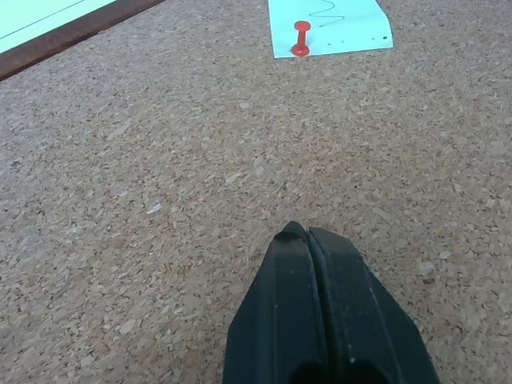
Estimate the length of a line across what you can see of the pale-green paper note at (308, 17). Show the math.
Physical size ~ 5.4 cm
Edge pixels: (268, 22), (382, 9)
Size in the image = sqrt((382 - 268)**2 + (22 - 9)**2) = 115 px
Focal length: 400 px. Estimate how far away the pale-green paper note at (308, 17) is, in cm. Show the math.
Depth = focal length * physical size / size in the image = 400 * 5.4 / 115 = 18.8 cm
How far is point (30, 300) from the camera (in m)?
0.101
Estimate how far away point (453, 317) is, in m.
0.092
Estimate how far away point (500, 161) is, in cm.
12.1
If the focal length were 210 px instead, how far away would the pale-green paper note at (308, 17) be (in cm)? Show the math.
Depth = focal length * physical size / size in the image = 210 * 5.4 / 115 = 9.9 cm
